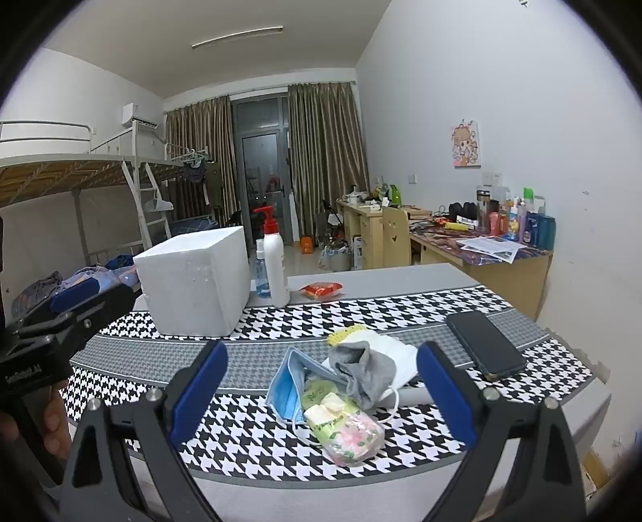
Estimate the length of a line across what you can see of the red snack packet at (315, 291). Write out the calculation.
Real size ≈ 9.1 cm
Edges: (299, 291), (340, 291)
Size in the image = 340 - 299 = 41 px
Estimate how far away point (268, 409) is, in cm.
24.8
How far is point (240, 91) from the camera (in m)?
3.08
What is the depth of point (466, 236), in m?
0.97
